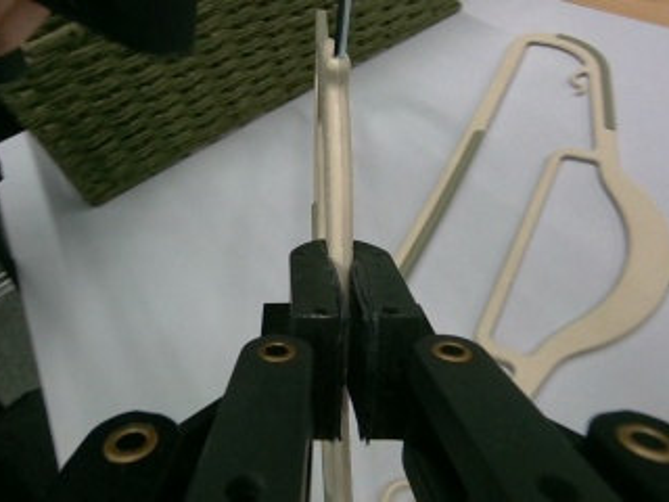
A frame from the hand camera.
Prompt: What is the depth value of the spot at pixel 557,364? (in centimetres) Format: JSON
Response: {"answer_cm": 21.4}

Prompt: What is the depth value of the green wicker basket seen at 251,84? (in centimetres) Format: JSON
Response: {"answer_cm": 35.2}

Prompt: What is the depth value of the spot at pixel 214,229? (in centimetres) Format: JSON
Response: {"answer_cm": 30.3}

